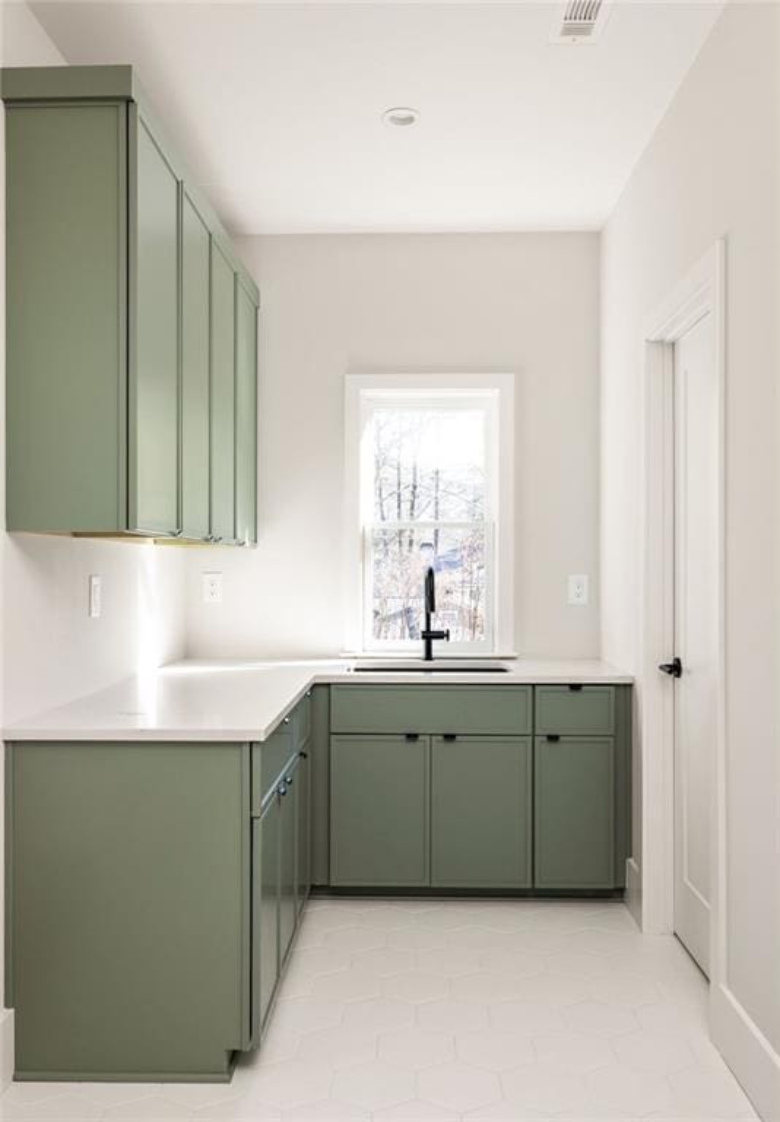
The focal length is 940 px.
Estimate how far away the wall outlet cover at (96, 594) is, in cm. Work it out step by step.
Edges: (95, 575), (94, 619)
Physical span ~ 14.1 cm
Apparent span = sqrt((95 - 94)**2 + (619 - 575)**2) = 44 px
Depth = focal length * physical span / apparent span = 940 * 14.1 / 44 = 301.2 cm
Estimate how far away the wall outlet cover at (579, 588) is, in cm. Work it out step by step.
Edges: (578, 574), (578, 607)
Physical span ~ 14.4 cm
Apparent span = 607 - 574 = 33 px
Depth = focal length * physical span / apparent span = 940 * 14.4 / 33 = 410.2 cm
